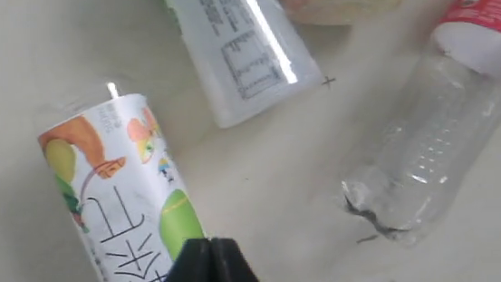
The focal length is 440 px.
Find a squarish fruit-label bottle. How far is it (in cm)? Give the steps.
Position in the image: (116, 205)
Endpoints: (74, 219), (179, 172)
Span in the image = √((179 − 74)² + (219 − 172)²) = 115 px
Real span ≈ 6.2 cm
Distance from the camera = focal length × real span ÷ span in the image = 440 × 6.2 ÷ 115 = 23.7 cm
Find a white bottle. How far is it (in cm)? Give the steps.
Position in the image: (234, 32)
Endpoints: (185, 43), (279, 4)
Span in the image = √((279 − 185)² + (43 − 4)²) = 102 px
Real span ≈ 5.4 cm
Distance from the camera = focal length × real span ÷ span in the image = 440 × 5.4 ÷ 102 = 23.3 cm
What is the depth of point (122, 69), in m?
0.30
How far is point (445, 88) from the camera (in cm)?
27.9
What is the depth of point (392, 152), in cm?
28.3
